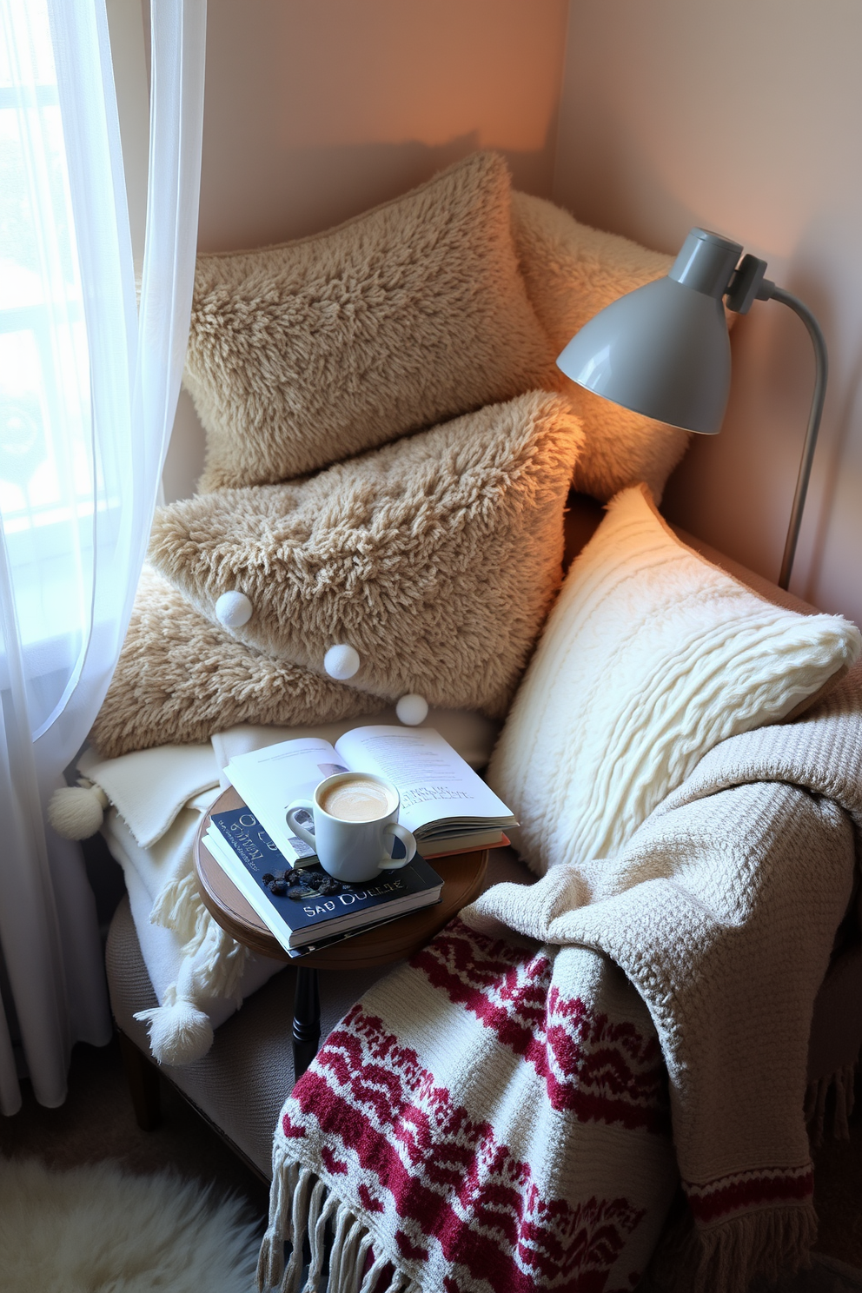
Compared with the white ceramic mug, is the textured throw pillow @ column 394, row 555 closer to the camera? no
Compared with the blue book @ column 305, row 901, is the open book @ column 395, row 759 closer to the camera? no
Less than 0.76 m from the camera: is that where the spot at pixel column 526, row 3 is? no
